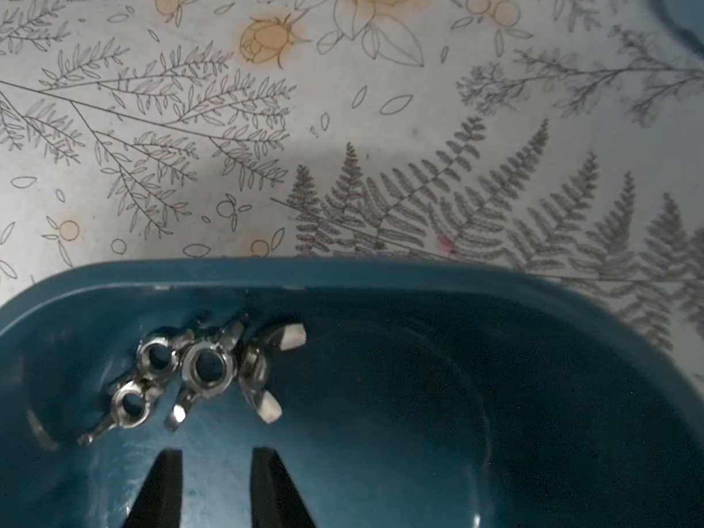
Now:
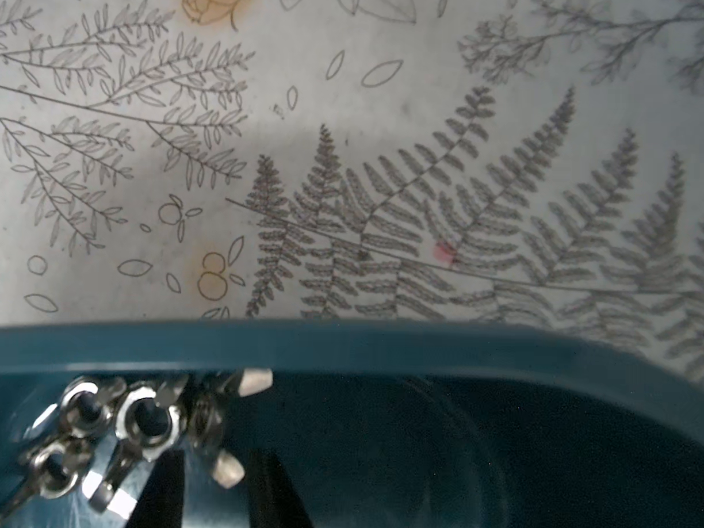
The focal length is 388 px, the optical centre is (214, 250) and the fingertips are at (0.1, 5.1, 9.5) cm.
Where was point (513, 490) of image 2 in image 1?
[494, 428]
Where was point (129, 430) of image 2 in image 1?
[192, 374]
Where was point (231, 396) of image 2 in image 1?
[274, 349]
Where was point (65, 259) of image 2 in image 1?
[141, 242]
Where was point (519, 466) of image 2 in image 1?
[499, 407]
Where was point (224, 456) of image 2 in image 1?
[267, 396]
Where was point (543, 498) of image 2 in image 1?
[516, 429]
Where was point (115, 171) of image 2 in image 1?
[183, 175]
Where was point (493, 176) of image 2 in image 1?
[484, 186]
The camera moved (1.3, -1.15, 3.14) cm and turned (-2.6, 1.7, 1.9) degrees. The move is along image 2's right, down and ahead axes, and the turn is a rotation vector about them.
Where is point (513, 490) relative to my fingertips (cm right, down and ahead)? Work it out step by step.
Match in image 1: (494, 428)
Lens distortion: small
Corrected for the turn = (494, 428) rotated by (2.6, -1.7, -1.9) degrees = (477, 395)
Parallax in y = 395 - 490 = -95 px
Pixels from centre = 395 - 250 = 145 px
Depth = (focal length * move down - pixels from centre * move ahead) / parallax = (388 * (-1.15) - 145 * 3.14) / (-95) = (-446.2 - 455.3) / (-95) = -901.5 / (-95) = 9.5 cm
Right of the camera: about 7.3 cm
Down from the camera: about 5.5 cm
Offset = (right, down, depth) - fingertips = (7.3, 5.5, 9.5) - (0.1, 5.1, 9.5) = (7.2, 0.4, 0.0) cm
Between the fingers? no
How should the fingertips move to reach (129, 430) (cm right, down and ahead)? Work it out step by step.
Match in image 1: (192, 374)
Lens distortion: small
Corrected for the turn = (192, 374) rotated by (2.6, -1.7, -1.9) degrees = (185, 356)
Parallax in y = 356 - 430 = -74 px
Pixels from centre = 356 - 250 = 106 px
Depth = (focal length * move down - pixels from centre * move ahead) / parallax = (388 * (-1.15) - 106 * 3.14) / (-74) = (-446.2 - 332.84) / (-74) = -779.04 / (-74) = 10.5 cm
Right of the camera: about -2.3 cm
Down from the camera: about 4.6 cm
Offset = (right, down, depth) - fingertips = (-2.3, 4.6, 10.5) - (0.1, 5.1, 9.5) = (-2.4, -0.5, 1.0) cm
Between the fingers? maybe
